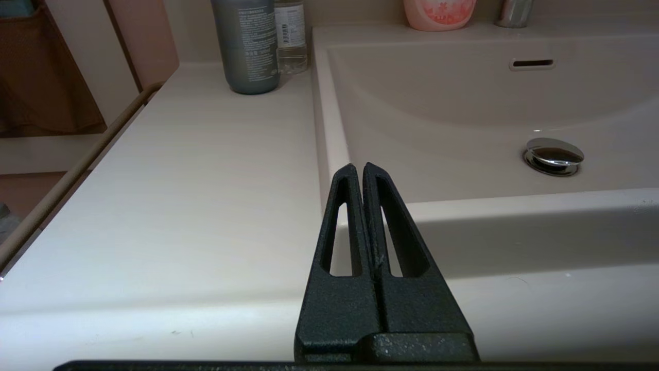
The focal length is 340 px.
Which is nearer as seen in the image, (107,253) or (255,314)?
(255,314)

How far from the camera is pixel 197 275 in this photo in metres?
0.23

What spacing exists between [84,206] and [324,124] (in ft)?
0.73

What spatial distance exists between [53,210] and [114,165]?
0.08m

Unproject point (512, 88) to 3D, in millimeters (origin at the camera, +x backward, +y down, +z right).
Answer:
(-480, -147, 263)

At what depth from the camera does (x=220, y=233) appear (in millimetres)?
263

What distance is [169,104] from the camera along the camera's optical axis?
1.439 ft

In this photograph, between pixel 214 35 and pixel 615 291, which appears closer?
pixel 615 291

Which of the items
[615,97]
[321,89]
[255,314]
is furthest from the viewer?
[615,97]

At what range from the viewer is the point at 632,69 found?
0.47 m

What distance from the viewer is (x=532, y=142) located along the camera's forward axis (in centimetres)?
44.9

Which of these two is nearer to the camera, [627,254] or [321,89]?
[627,254]

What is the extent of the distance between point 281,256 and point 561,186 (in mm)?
352

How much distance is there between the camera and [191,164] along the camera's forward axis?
336 millimetres

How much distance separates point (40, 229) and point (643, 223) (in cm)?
51.0

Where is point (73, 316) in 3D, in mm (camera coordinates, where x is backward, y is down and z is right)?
(-205, 78, -159)

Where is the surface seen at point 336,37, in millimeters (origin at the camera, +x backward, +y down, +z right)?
(-473, -217, 9)

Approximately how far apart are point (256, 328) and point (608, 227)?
216 millimetres

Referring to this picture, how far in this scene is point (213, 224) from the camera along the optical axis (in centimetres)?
27.0

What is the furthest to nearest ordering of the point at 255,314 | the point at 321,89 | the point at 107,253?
1. the point at 321,89
2. the point at 107,253
3. the point at 255,314

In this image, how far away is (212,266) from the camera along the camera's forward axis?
0.24m

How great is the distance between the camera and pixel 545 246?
198 millimetres

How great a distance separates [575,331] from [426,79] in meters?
0.36
